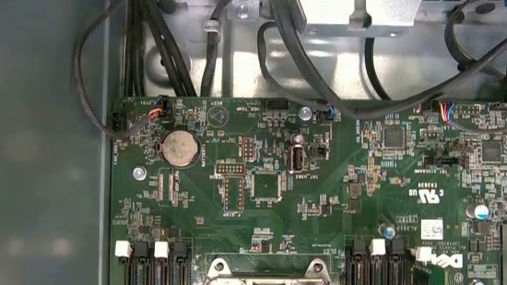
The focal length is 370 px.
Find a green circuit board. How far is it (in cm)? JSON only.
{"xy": [277, 192], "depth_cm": 21.0}
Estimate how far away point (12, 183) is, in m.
0.128
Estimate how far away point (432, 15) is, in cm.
23.2
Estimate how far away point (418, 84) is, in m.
0.227
